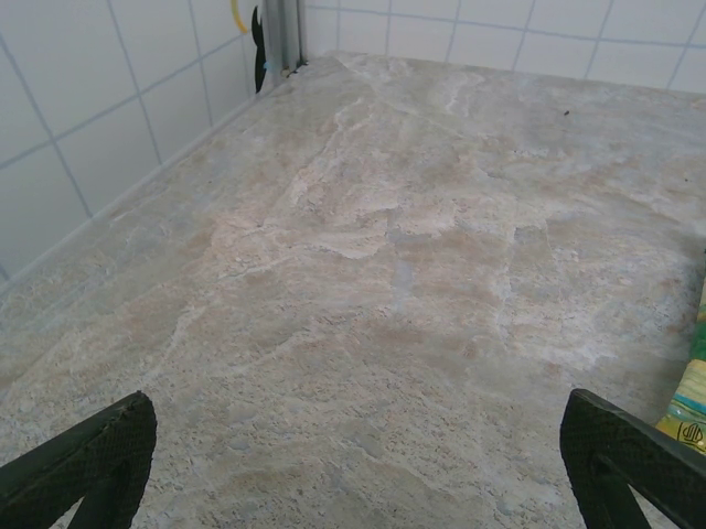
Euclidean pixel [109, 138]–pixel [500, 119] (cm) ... 31
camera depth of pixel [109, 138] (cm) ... 32
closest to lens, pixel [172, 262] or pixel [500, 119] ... pixel [172, 262]
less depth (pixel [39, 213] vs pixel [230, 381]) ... pixel [230, 381]
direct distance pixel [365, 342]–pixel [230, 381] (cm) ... 6
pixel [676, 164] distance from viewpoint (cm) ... 31
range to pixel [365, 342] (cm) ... 19
